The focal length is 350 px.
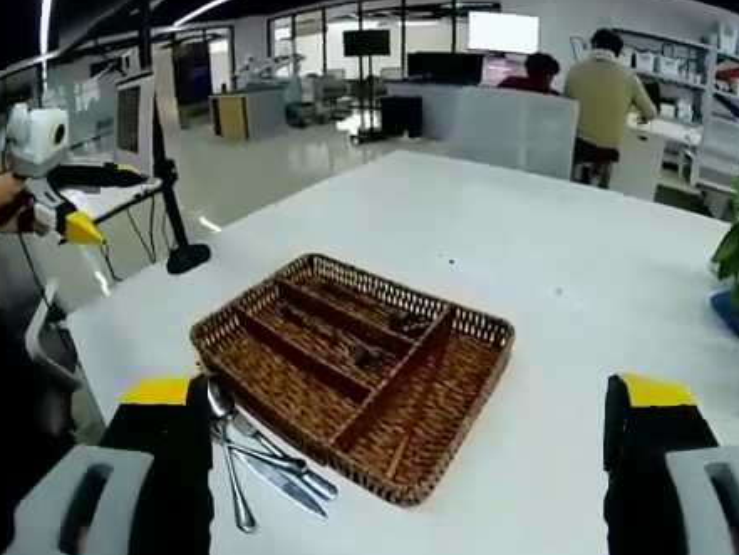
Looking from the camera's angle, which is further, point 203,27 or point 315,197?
point 203,27

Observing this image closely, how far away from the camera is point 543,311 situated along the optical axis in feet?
1.684

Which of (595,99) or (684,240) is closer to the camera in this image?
(684,240)

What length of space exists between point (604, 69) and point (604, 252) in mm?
1886

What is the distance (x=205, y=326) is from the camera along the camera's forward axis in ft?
1.496

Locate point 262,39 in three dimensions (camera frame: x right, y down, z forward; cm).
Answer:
(-213.3, -433.6, 531.4)

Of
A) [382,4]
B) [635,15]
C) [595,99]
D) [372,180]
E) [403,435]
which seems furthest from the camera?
[382,4]

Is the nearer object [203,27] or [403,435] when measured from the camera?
[403,435]

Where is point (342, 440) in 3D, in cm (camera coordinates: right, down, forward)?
(-2.9, 16.3, 32.7)

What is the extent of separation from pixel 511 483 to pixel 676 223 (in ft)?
2.859

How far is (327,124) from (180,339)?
5.590m

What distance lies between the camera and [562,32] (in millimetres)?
3438

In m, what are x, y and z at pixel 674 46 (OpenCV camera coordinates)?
(4.041, -2.930, 2.579)

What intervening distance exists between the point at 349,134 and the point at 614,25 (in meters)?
4.225

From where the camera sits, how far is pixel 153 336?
0.493 m

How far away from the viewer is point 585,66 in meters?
1.689

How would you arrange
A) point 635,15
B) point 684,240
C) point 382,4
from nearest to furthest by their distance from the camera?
point 684,240 < point 635,15 < point 382,4

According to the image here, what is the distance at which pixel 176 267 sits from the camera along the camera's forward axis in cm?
63.7

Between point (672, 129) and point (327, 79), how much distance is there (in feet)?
16.422

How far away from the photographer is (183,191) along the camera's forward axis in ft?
11.056

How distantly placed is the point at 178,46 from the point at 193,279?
260.69 inches

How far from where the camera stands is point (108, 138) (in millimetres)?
4324

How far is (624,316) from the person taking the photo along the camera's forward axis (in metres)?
0.475
